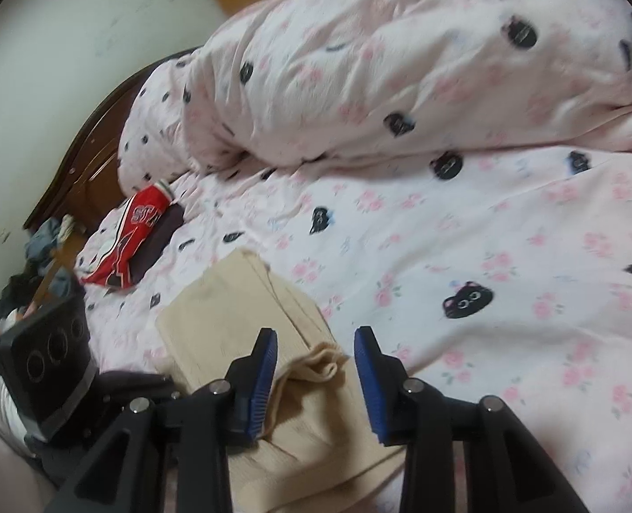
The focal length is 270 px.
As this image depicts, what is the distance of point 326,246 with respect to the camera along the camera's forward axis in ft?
0.81

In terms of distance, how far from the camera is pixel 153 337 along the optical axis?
266mm

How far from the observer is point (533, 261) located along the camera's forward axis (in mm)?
145

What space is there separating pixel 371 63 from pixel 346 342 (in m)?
0.22

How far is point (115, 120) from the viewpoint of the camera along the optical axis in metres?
1.10

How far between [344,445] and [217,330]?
145mm

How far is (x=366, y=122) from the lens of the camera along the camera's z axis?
22.2cm

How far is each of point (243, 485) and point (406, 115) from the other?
290 millimetres

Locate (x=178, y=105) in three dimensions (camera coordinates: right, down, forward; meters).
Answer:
(-0.380, -0.422, 0.603)

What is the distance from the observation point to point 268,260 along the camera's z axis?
0.27 meters

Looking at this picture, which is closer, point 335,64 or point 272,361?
point 272,361

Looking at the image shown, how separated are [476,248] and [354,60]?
0.593 ft

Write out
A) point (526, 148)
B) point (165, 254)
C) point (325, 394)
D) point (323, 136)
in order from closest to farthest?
point (325, 394) → point (526, 148) → point (323, 136) → point (165, 254)

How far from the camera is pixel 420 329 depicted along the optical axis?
15.3 centimetres

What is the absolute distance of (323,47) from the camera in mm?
205

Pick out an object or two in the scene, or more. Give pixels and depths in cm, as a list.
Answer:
- bunched pink quilt (410, 68): 16.6 cm

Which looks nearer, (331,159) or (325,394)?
(325,394)

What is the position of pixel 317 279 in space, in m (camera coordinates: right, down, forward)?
(0.001, 0.019, 0.226)
